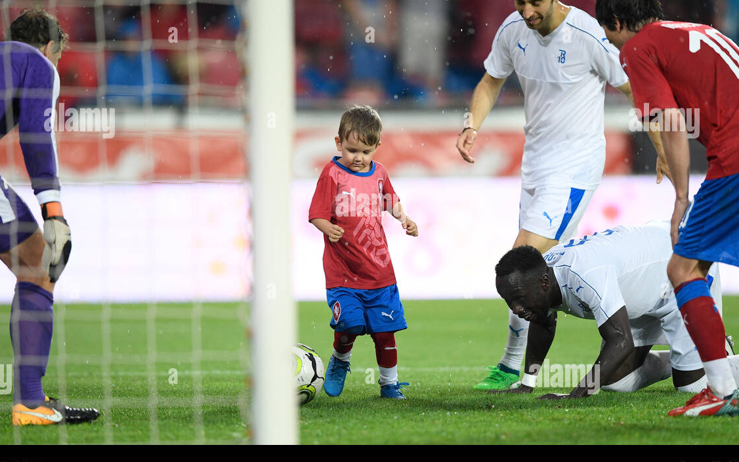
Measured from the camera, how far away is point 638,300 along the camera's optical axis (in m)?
8.84

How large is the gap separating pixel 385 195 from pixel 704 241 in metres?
2.94

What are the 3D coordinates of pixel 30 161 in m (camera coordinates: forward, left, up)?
(7.14, 1.41, 0.29)

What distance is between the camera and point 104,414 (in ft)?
26.1

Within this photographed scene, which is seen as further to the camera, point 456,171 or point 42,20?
point 456,171

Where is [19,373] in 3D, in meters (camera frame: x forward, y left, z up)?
(7.37, 1.51, -0.61)

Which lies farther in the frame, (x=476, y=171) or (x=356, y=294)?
(x=476, y=171)

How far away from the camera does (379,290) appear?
30.0 feet

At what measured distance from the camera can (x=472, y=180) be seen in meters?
20.6

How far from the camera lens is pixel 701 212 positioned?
7.00m

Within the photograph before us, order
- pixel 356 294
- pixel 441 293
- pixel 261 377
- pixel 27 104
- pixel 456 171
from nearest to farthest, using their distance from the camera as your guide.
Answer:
pixel 261 377 < pixel 27 104 < pixel 356 294 < pixel 441 293 < pixel 456 171

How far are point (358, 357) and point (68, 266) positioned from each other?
6.61 m

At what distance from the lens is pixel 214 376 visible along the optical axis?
36.8 ft

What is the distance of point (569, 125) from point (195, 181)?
1092 centimetres

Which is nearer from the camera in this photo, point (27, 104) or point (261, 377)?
point (261, 377)

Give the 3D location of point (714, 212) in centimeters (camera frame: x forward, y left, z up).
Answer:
(691, -139, 8)

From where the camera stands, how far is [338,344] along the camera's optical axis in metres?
9.16

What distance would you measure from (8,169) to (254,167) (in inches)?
628

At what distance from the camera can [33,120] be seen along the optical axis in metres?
7.21

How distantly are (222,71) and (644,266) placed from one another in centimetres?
1656

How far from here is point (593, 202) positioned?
20218 mm

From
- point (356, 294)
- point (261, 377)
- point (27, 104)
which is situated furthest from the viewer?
point (356, 294)

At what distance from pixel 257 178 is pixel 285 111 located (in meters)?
0.23
